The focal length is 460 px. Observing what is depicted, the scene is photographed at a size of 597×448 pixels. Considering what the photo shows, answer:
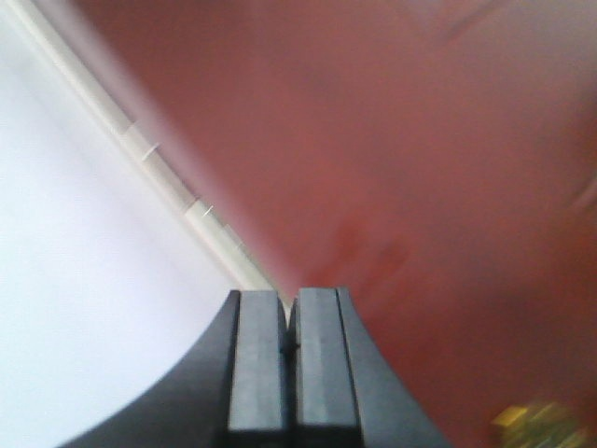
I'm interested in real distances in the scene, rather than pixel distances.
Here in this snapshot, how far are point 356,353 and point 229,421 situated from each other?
29 millimetres

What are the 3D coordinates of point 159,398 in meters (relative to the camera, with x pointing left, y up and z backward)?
(0.021, -0.031, -0.074)

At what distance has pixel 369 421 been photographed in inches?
2.75

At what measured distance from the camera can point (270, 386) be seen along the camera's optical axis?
0.254 feet

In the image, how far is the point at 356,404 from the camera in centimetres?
7.4

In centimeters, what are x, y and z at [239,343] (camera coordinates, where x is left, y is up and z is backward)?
(1.0, -2.7, -9.0)

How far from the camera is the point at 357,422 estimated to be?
0.071m

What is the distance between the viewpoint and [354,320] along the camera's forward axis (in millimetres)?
98

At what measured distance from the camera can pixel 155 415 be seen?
69mm

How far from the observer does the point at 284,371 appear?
0.269 ft

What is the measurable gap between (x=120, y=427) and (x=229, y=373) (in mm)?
19

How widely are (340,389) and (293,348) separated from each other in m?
0.014

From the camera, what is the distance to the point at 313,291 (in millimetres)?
107

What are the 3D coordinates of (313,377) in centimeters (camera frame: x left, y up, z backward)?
(-0.4, -3.0, -8.0)

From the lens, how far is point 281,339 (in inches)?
3.58
